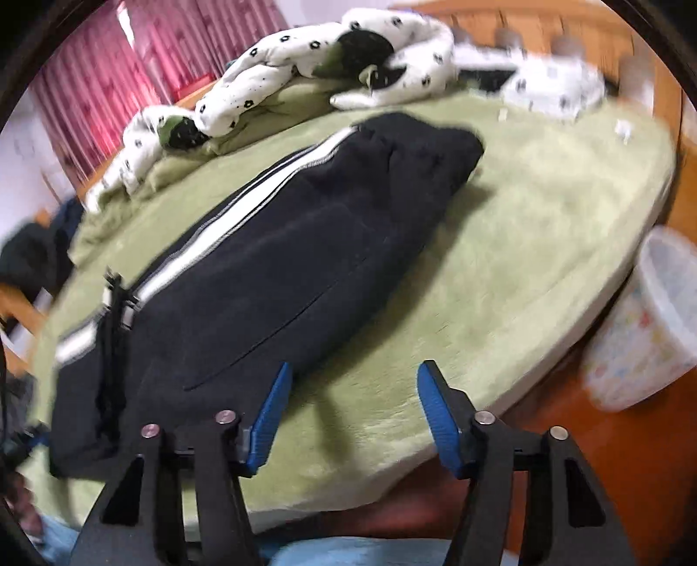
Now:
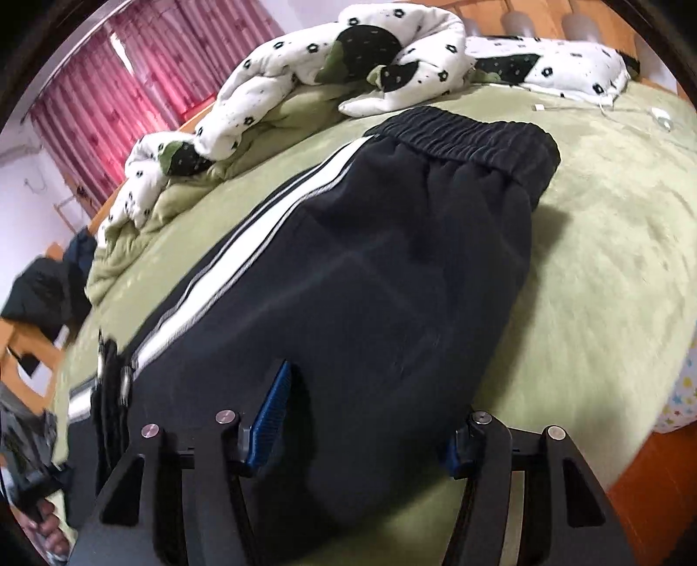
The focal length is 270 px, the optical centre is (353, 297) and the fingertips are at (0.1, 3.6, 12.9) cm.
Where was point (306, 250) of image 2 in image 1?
[298, 204]
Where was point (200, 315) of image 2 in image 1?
[207, 253]
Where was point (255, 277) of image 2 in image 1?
[257, 223]
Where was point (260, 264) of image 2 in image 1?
[261, 214]
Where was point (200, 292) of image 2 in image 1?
[207, 237]
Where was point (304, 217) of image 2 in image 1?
[302, 181]
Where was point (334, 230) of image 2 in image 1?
[323, 193]
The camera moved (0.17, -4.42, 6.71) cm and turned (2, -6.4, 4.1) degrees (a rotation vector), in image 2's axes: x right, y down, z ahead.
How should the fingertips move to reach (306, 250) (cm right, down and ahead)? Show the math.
Same point in image 1: (298, 204)
Lens distortion: too large to triangulate
Depth by eye ~ 17.0 cm
Right of the camera = (x - centre x) * depth / focal length = (306 - 353) * 17.0 / 270 = -3.0 cm
Down from the camera = (y - centre y) * depth / focal length = (250 - 297) * 17.0 / 270 = -3.0 cm
Offset = (right, down, depth) - fingertips = (-3.0, -3.0, 17.0) - (0.1, 3.6, 12.9) = (-3.1, -6.6, 4.1) cm
Would the fingertips close on that exact spot? no
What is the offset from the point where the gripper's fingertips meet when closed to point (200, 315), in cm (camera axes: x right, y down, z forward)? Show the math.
Same point in image 1: (207, 253)
Lens distortion: too large to triangulate
Depth by eye ~ 19.8 cm
Right of the camera ~ -12.7 cm
Down from the camera ~ 1.5 cm
Offset = (right, down, depth) - fingertips = (-12.7, 1.5, 19.8) - (0.1, 3.6, 12.9) = (-12.8, -2.1, 6.9) cm
Would the fingertips close on that exact spot? no
